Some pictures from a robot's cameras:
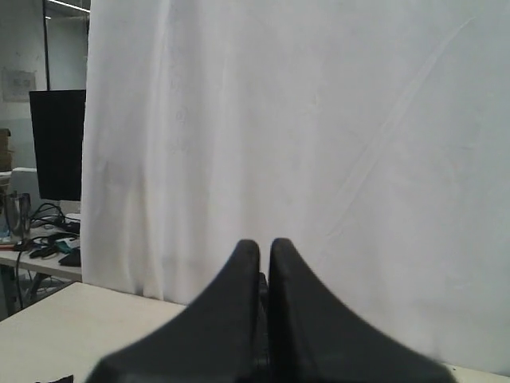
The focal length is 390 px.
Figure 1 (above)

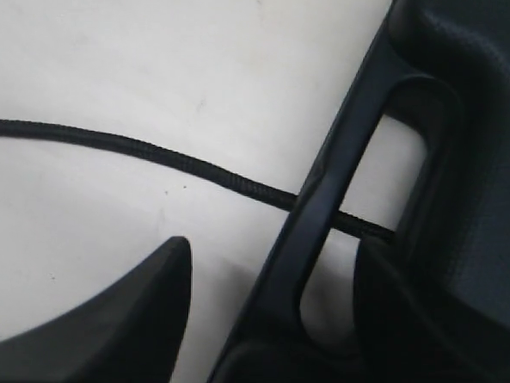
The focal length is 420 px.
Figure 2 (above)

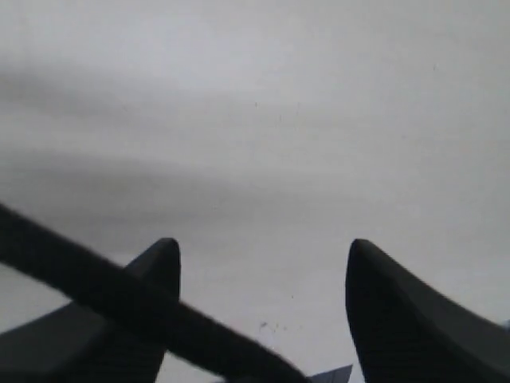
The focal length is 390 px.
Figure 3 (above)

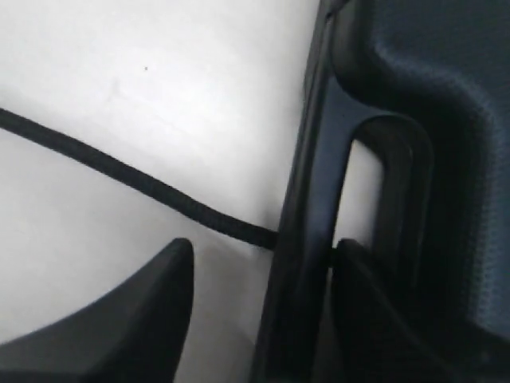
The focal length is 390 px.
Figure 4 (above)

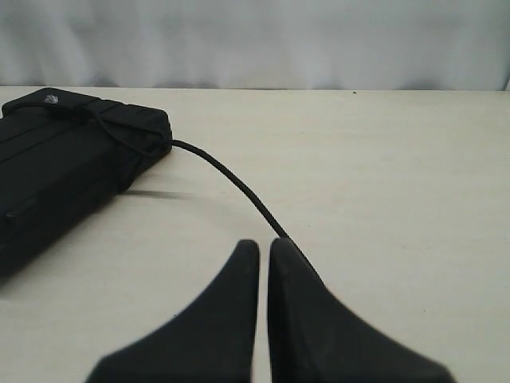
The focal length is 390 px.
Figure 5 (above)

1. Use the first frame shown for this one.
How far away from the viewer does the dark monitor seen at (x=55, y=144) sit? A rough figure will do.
approx. 1354 millimetres
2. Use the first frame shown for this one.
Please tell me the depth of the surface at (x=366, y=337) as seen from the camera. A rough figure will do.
approx. 66 millimetres
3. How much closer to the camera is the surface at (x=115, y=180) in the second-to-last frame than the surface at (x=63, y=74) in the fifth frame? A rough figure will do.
577 millimetres
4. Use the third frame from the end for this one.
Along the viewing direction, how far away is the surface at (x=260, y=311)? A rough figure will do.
approx. 303 millimetres
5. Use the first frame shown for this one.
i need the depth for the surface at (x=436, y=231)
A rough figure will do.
approx. 766 millimetres
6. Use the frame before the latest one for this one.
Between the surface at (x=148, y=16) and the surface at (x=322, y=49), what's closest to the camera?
the surface at (x=322, y=49)
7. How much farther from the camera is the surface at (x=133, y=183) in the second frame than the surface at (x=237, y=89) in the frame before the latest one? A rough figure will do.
25 millimetres
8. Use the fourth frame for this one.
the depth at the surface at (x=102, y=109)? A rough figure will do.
approx. 150 millimetres
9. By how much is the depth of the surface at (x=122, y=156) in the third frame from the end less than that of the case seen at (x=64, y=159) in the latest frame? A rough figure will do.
174 millimetres
